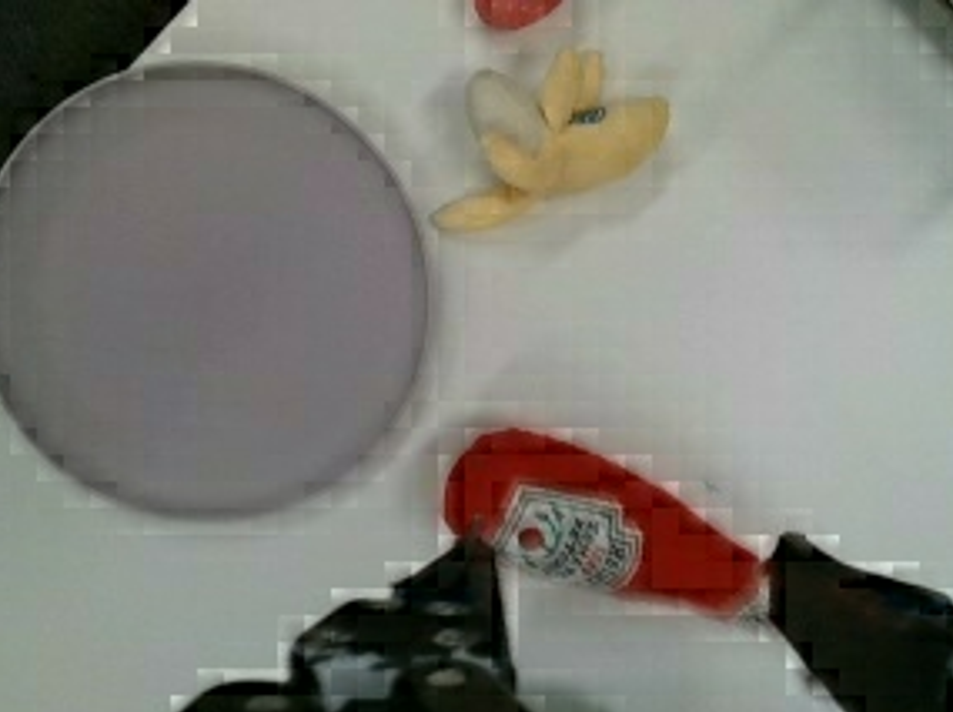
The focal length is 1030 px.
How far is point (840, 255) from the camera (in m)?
0.59
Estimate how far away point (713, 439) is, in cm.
58.6
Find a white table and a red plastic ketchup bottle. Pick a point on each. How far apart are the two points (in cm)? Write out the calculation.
White table: pixel (817, 302), depth ~ 58.8 cm
Red plastic ketchup bottle: pixel (603, 539), depth ~ 55.0 cm
Difference in the image plane ~ 18.2 cm
Depth difference = 58.8 - 55.0 = 3.8 cm
Distance = sqrt(difference in the image plane**2 + depth difference**2) = sqrt(18.2**2 + 3.8**2) = 18.6 cm
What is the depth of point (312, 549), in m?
0.57
